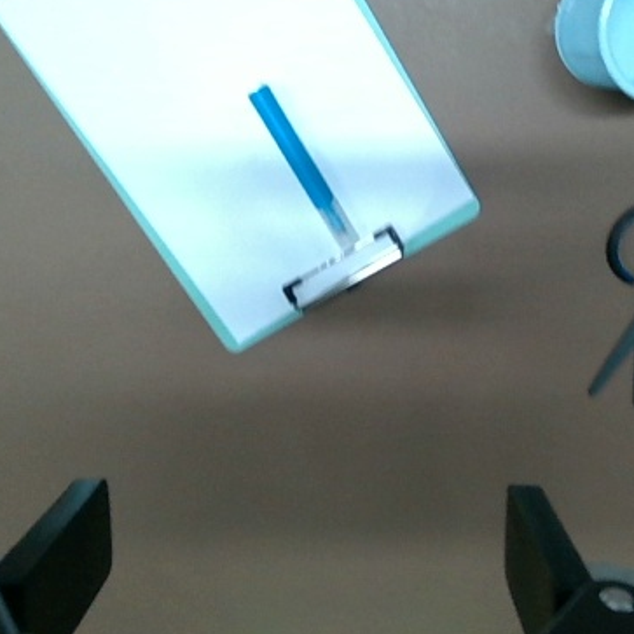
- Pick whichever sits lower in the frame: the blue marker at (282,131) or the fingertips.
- The fingertips.
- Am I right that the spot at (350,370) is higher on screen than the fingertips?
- Yes.
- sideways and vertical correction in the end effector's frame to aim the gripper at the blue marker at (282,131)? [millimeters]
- Left 39 millimetres, then up 110 millimetres.
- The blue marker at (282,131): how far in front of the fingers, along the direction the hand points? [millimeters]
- Around 317 millimetres.
